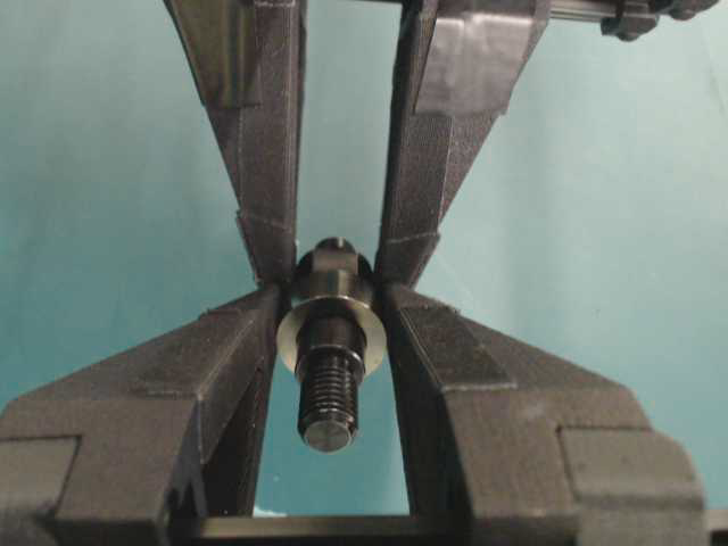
Q1. How do the point at column 341, row 408 and the point at column 586, row 499 compare, which is closer to the camera?
A1. The point at column 586, row 499.

Q2. Which sits further from the lens, the point at column 445, row 112 or the point at column 71, row 411?
A2. The point at column 445, row 112.

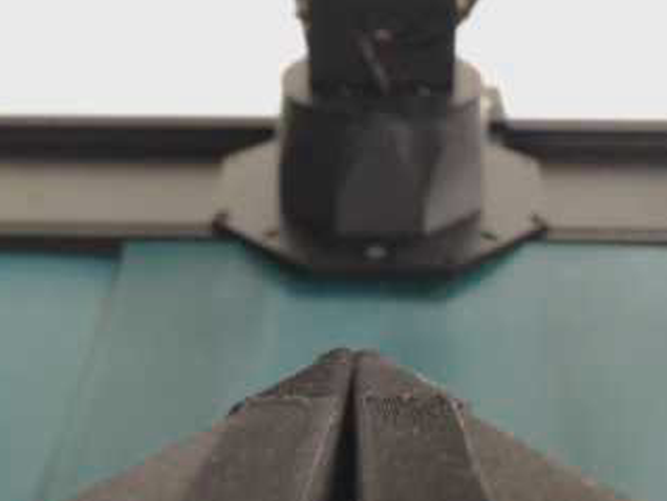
Q3. Which sits further from the lens, the point at column 66, row 89 or the point at column 563, row 296?
A3. The point at column 66, row 89.

